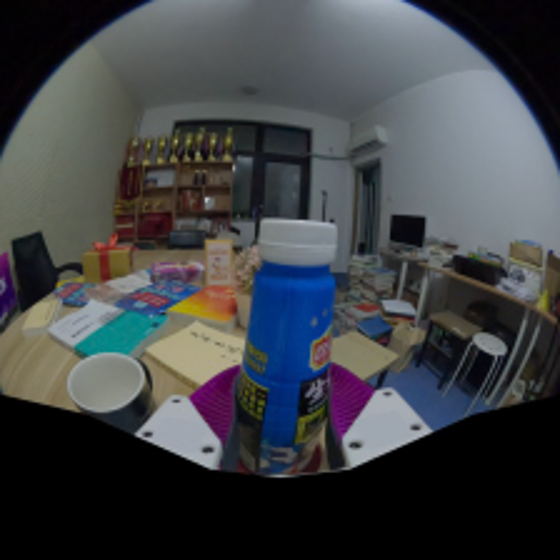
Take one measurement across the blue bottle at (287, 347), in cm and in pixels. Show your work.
Real span ~ 3.8 cm
Endpoints: (245, 343), (327, 351)
Span in the image = sqrt((327 - 245)**2 + (351 - 343)**2) = 82 px
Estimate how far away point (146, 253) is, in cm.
126.4
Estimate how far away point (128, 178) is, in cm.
237.1
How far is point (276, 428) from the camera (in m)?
0.092
